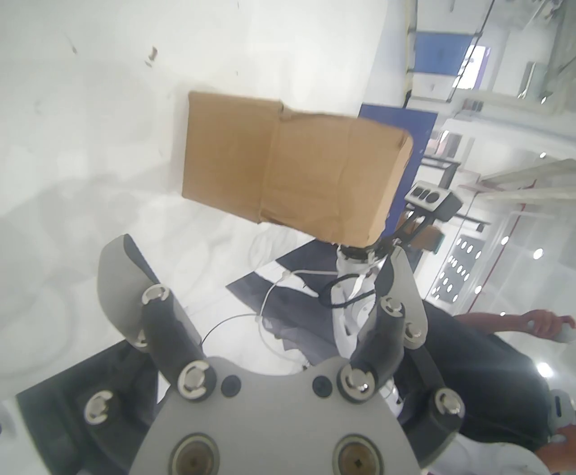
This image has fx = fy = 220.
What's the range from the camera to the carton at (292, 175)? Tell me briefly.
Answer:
Maybe 131mm.
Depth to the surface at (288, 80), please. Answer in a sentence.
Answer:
The surface at (288, 80) sits about 253mm away.
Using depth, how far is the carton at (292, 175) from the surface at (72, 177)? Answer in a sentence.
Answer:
I get 125mm.
